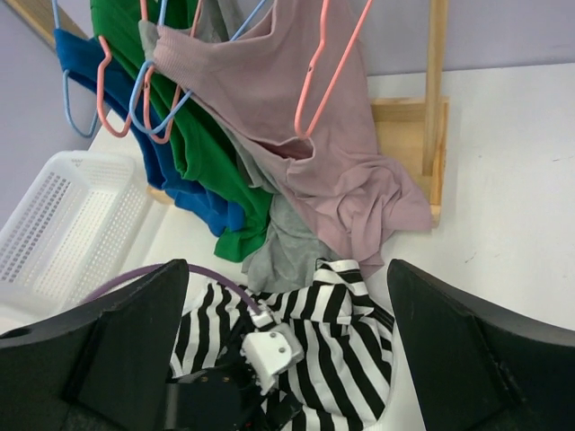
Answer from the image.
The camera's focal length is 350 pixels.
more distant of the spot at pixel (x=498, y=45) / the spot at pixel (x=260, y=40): the spot at pixel (x=498, y=45)
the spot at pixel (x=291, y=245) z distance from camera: 0.61 m
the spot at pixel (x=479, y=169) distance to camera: 0.60 m
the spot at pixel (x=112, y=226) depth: 0.68 m
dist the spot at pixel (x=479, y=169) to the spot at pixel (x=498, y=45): 0.25 m
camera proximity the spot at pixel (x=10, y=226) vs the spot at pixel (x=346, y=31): the spot at pixel (x=346, y=31)
